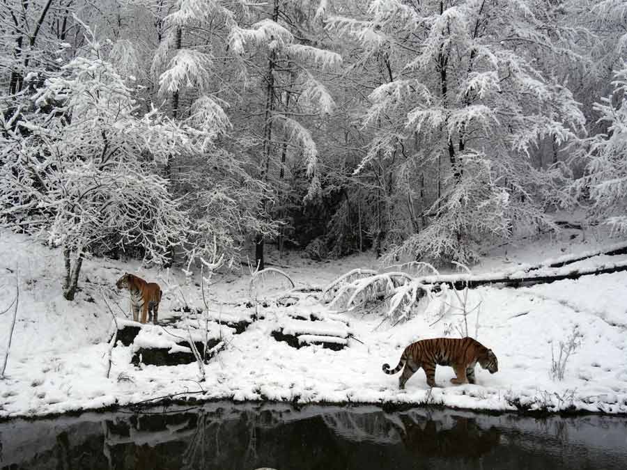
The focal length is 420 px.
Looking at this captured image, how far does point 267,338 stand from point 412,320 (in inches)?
134

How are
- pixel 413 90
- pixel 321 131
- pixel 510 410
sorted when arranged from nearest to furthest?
pixel 510 410, pixel 413 90, pixel 321 131

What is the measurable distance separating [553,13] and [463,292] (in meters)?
9.84

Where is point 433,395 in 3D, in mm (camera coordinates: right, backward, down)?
(1876, -6496, 2501)

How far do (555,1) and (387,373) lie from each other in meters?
15.4

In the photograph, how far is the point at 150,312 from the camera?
900 cm

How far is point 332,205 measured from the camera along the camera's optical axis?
1908 centimetres

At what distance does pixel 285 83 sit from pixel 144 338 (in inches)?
439

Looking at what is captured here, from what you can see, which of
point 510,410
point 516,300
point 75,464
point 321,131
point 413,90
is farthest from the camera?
point 321,131

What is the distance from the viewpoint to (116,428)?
574 cm

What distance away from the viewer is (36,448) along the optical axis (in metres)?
5.15

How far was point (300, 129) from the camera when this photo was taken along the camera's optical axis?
13883 millimetres

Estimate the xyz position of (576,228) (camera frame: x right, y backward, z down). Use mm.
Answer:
(8125, -12859, -194)

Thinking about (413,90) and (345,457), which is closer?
(345,457)

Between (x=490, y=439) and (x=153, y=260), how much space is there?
7383mm

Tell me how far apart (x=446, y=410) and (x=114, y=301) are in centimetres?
797

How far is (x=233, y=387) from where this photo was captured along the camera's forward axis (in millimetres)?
7062

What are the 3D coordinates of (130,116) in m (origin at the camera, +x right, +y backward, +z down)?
(-3.72, -8.48, -2.41)

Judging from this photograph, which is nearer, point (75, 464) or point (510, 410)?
point (75, 464)

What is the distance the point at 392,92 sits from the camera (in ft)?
40.0

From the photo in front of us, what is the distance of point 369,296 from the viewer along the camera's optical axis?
10828mm

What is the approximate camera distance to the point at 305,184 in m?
18.3

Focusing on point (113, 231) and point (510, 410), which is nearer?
point (510, 410)
